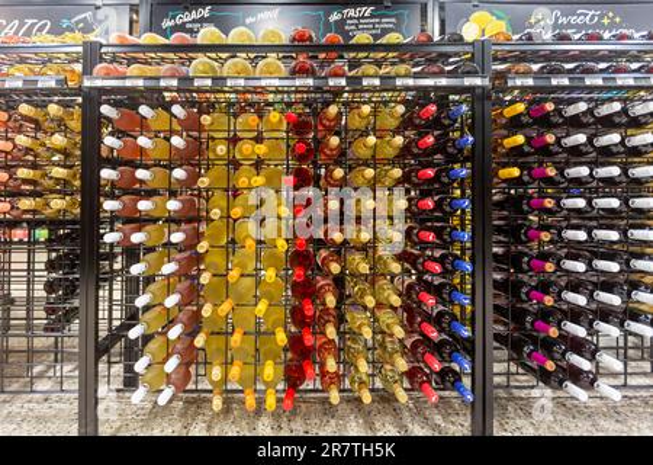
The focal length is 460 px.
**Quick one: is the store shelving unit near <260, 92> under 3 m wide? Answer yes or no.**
yes

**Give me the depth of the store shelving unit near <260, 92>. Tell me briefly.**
1.3 m or so.

